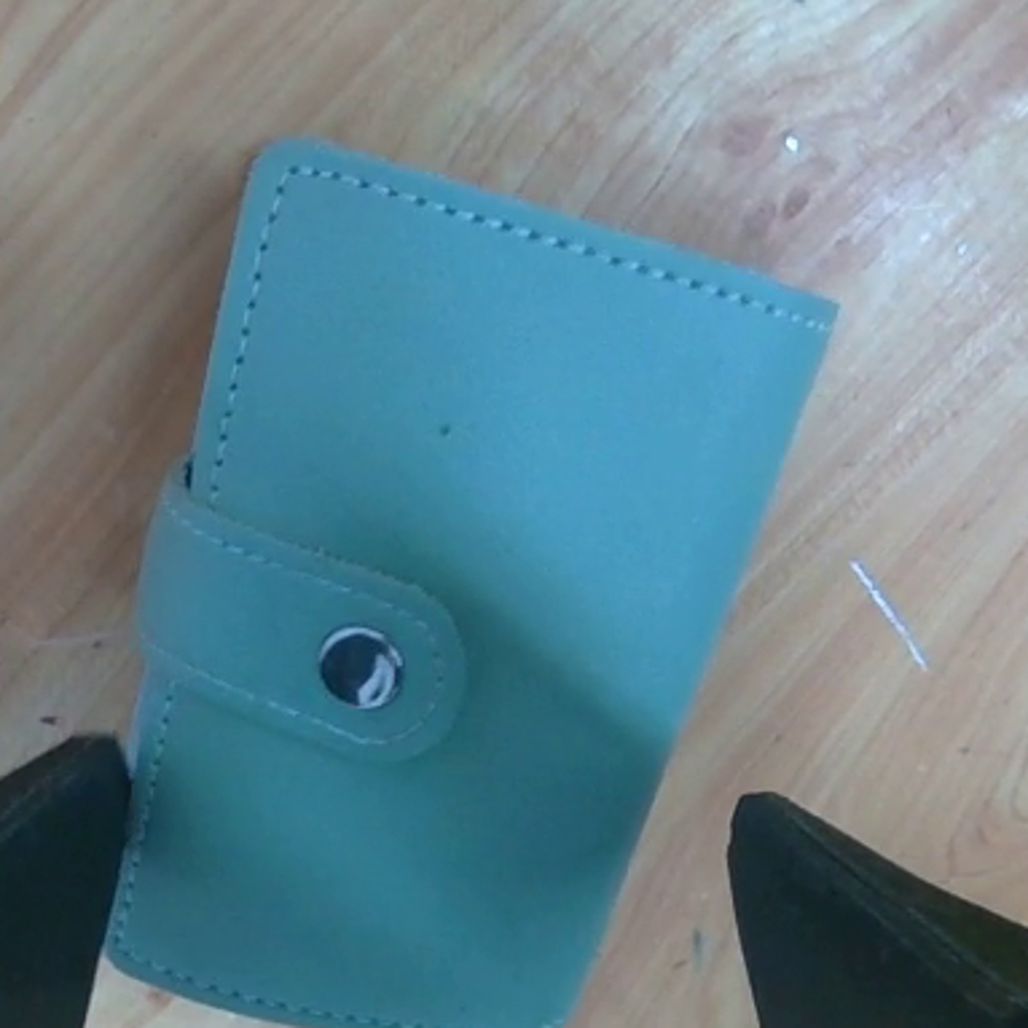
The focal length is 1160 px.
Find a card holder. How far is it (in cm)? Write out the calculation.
Pixel: (457, 522)
Opposite edges: (312, 1025), (552, 212)
Span in the image = sqrt((552 - 312)^2 + (1025 - 212)^2) = 848 px
Actual span ≈ 10.2 cm
Depth = focal length * actual span / span in the image = 1160 * 10.2 / 848 = 14.0 cm
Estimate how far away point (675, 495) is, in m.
0.130
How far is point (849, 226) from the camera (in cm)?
15.4
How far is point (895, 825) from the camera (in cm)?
19.0
